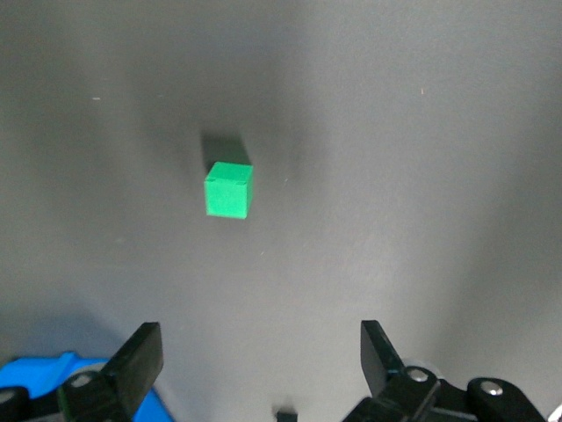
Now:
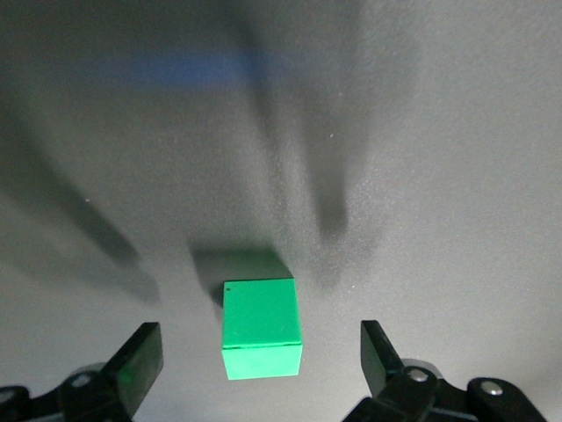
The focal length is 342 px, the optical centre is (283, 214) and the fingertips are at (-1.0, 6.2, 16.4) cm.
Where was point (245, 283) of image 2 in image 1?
[226, 164]
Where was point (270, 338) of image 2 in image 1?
[230, 179]
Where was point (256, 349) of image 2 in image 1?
[222, 182]
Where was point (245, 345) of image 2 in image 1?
[217, 178]
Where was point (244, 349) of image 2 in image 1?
[216, 181]
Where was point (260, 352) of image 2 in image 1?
[224, 185]
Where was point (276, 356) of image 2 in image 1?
[232, 192]
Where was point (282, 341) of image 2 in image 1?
[236, 180]
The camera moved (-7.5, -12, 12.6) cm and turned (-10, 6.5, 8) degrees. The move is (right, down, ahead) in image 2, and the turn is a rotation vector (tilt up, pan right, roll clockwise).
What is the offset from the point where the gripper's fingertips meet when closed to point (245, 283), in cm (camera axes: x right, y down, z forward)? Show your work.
Match in image 1: (226, 164)
Lens distortion: small
With the camera's turn undone = (226, 164) rotated by (10, -6.5, -8) degrees = (171, 111)
Parallax in y = 111 - 283 = -172 px
Pixels from centre = 111 - 214 = -103 px
Depth = (focal length * move down - pixels from centre * move ahead) / parallax = (342 * (-12) - (-103) * 12.6) / (-172) = (-4104 - (-1297.8)) / (-172) = -2806.2 / (-172) = 16.3 cm
Right of the camera = (x - centre x) * depth / focal length = (245 - 283) * 16.3 / 342 = -1.8 cm
Down from the camera = (y - centre y) * depth / focal length = (283 - 214) * 16.3 / 342 = 3.3 cm
Offset = (right, down, depth) - fingertips = (-1.8, 3.3, 16.3) - (-1.0, 6.2, 16.4) = (-0.8, -2.9, -0.1) cm
Would the fingertips close on that exact spot? no
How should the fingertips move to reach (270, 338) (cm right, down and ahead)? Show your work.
Match in image 1: (230, 179)
Lens distortion: small
With the camera's turn undone = (230, 179) rotated by (10, -6.5, -8) degrees = (178, 126)
Parallax in y = 126 - 338 = -212 px
Pixels from centre = 126 - 214 = -88 px
Depth = (focal length * move down - pixels from centre * move ahead) / parallax = (342 * (-12) - (-88) * 12.6) / (-212) = (-4104 - (-1108.8)) / (-212) = -2995.2 / (-212) = 14.1 cm
Right of the camera = (x - centre x) * depth / focal length = (270 - 283) * 14.1 / 342 = -0.5 cm
Down from the camera = (y - centre y) * depth / focal length = (338 - 214) * 14.1 / 342 = 5.1 cm
Offset = (right, down, depth) - fingertips = (-0.5, 5.1, 14.1) - (-1.0, 6.2, 16.4) = (0.5, -1.1, -2.3) cm
Would the fingertips close on that exact spot? maybe
